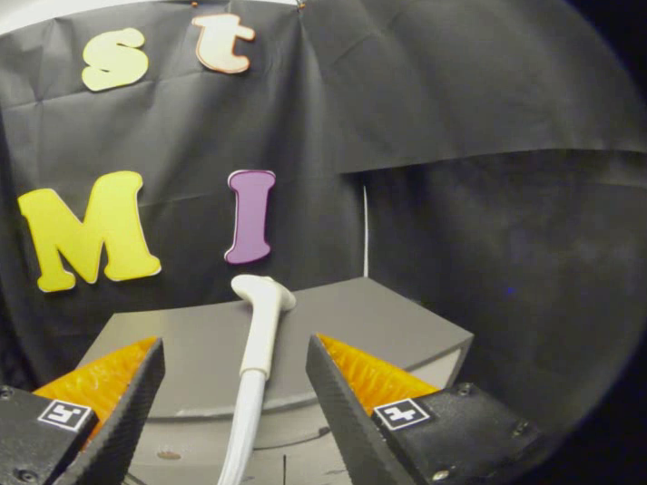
The steamer @ (258, 331) appears at a camera distance of 326 mm.
The grey box @ (378, 322) appears at a camera distance of 420 mm.
The point at (132, 163) appears at a camera distance of 581 mm.
